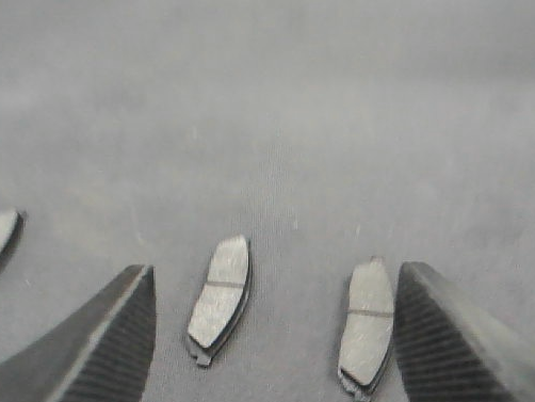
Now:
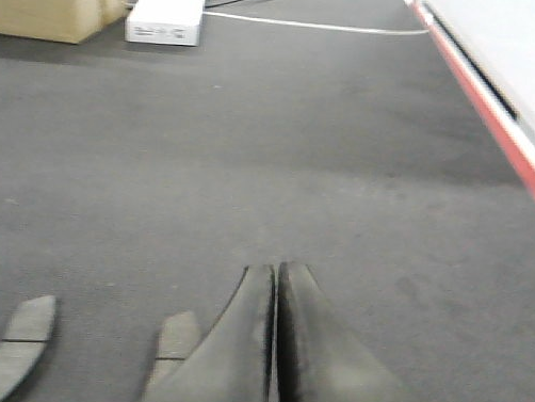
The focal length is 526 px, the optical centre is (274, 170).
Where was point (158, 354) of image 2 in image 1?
[350, 306]
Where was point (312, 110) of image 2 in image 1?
out of view
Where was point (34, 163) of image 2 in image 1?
[210, 90]
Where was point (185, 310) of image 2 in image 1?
[373, 258]
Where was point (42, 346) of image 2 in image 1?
[240, 289]
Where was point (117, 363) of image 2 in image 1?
[311, 310]
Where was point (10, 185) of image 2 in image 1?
[191, 115]
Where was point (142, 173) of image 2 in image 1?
[314, 95]
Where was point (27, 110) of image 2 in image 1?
[196, 29]
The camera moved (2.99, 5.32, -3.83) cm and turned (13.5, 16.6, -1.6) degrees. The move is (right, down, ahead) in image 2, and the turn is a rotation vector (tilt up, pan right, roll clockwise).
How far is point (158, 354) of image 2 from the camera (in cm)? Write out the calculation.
Match in image 1: (350, 306)
Lens distortion: small
With the camera's turn undone = (350, 306) rotated by (-13.5, -16.6, 1.6) degrees = (190, 451)
Shift in y = 451 - 354 = 97 px
Pixels from centre = 451 - 170 = 281 px
Depth = (focal length * move down - pixels from centre * move ahead) / shift = (526 * 5.32 - 281 * (-3.83)) / 97 = (2798.32 - (-1076.23)) / 97 = 3874.55 / 97 = 39.9 cm
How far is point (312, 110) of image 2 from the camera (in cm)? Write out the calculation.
Match in image 1: out of view, so can't triangulate
Estimated depth ~ 85.8 cm
